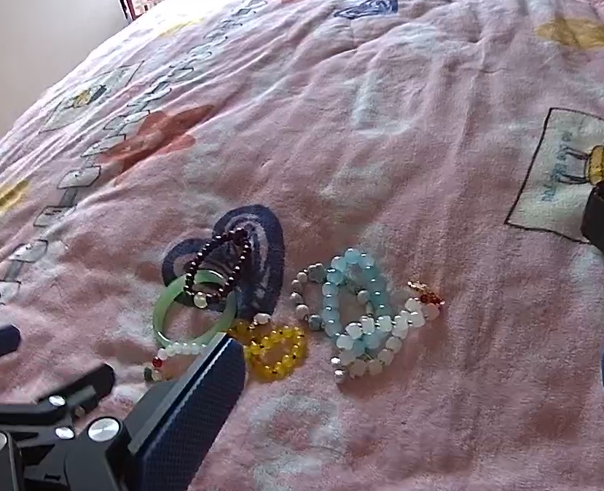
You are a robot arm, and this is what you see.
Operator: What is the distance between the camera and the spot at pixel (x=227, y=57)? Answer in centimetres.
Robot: Depth: 69cm.
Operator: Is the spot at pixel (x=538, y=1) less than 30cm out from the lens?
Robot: no
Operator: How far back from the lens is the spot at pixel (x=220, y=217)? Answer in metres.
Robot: Estimated at 0.41m.
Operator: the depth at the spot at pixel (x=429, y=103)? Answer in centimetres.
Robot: 43cm.
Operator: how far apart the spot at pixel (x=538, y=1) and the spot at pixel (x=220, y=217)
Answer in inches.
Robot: 23in or so.
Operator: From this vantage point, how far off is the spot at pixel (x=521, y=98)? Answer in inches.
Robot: Looks like 16in.
